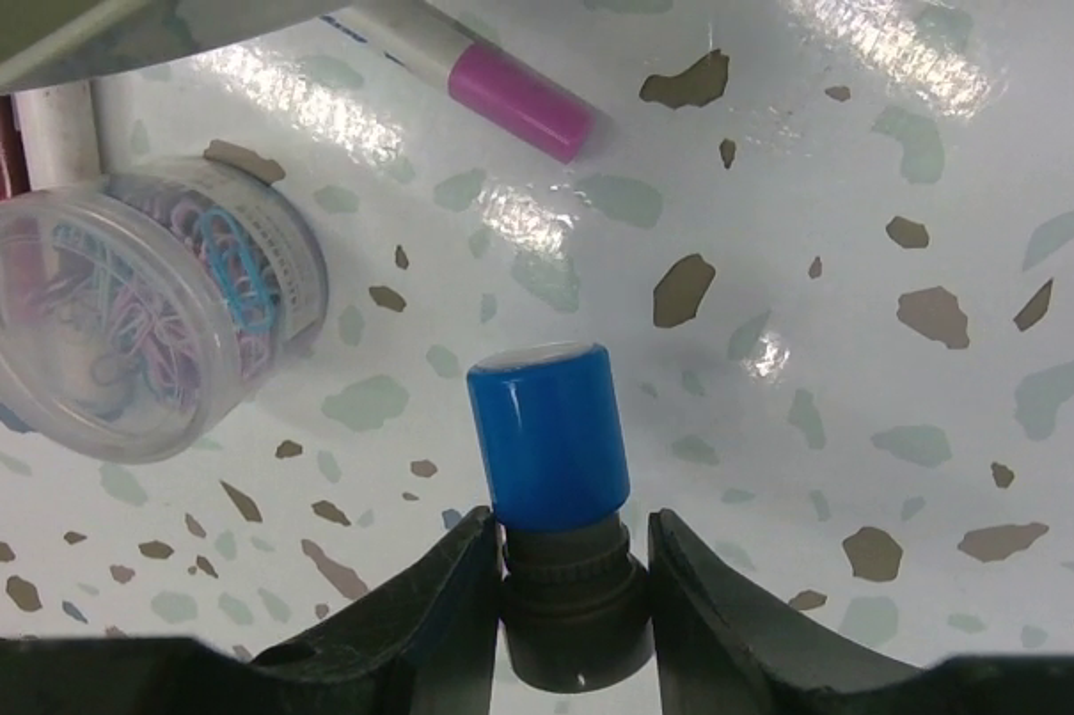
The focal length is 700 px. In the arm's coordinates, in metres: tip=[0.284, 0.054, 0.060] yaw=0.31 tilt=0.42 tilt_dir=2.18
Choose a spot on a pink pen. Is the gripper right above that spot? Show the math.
Pink pen: pixel (487, 80)
Where the gripper would land: (575, 520)
Error right in the picture ≈ -0.024 m
Error up in the picture ≈ 0.084 m
Picture right, in the arm's axes = (cos(yaw), sin(yaw)) = (cos(0.31), sin(0.31)) = (0.952, 0.305)
Picture up, in the arm's axes = (-sin(yaw), cos(yaw)) = (-0.305, 0.952)
Move = error right · picture right + error up · picture up = -0.024 · (0.952, 0.305) + 0.084 · (-0.305, 0.952) = (-0.048, 0.073) m
Goal = tip + move = (0.284, 0.054) + (-0.048, 0.073) = (0.236, 0.127) m
Distance to move = √((-0.048)² + 0.073²) = 0.087 m
Lined up (within 0.02 m)? 0.087 ≥ 0.02, so no
